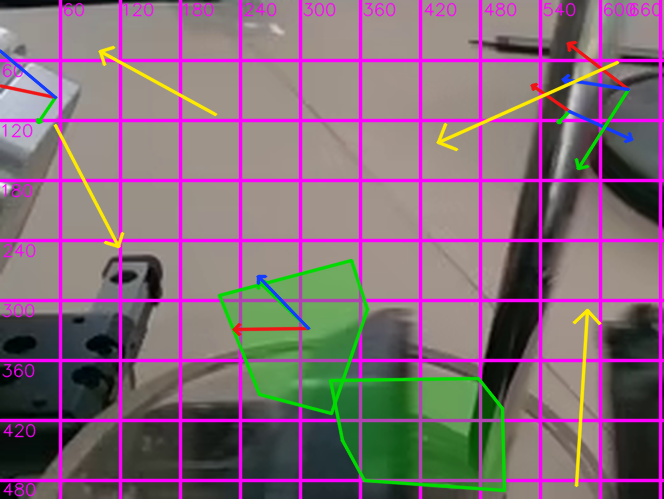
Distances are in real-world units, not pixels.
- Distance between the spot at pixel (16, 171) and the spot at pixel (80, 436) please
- About 4.1cm.
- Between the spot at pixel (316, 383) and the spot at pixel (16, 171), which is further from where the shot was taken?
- The spot at pixel (16, 171).
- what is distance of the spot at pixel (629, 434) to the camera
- About 8.2cm.
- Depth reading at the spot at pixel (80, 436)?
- About 15.4cm.
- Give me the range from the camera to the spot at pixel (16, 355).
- About 18.3cm.
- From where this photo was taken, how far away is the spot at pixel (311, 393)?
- About 7.5cm.
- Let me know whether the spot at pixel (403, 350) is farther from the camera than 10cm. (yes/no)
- No.
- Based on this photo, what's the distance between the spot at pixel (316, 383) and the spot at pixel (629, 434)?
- About 2.7cm.
